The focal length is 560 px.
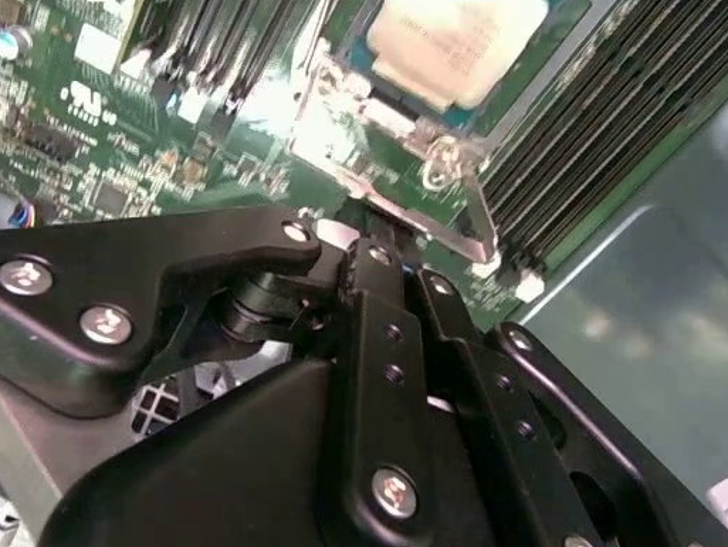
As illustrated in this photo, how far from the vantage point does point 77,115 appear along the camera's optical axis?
0.19 m

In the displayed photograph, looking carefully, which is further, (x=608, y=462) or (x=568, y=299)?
(x=568, y=299)

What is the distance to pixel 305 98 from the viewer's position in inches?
7.43

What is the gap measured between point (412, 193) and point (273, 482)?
0.16m

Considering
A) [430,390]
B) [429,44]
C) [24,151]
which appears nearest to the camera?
[430,390]

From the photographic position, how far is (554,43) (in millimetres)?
176

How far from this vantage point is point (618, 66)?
0.18 m

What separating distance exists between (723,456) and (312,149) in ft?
0.49

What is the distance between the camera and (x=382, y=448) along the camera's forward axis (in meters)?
0.07

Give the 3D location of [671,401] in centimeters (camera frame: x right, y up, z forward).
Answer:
(8.4, -3.5, 15.9)

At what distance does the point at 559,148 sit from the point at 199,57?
4.93 inches

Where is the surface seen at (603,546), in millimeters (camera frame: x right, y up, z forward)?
(30, -34, 73)

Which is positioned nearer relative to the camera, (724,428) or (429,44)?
(724,428)

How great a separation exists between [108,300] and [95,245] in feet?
0.04

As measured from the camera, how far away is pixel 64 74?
0.19 meters

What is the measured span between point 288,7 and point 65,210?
122 mm

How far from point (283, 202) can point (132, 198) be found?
59mm

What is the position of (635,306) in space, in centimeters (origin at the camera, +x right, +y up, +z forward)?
(8.8, -1.0, 18.7)

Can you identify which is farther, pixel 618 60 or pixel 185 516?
pixel 618 60

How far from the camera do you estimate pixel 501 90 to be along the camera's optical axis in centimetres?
18.5

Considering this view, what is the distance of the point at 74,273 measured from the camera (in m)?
0.07

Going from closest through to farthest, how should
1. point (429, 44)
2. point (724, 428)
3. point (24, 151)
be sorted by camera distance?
point (724, 428) < point (429, 44) < point (24, 151)

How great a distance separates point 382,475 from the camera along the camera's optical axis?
0.212 feet
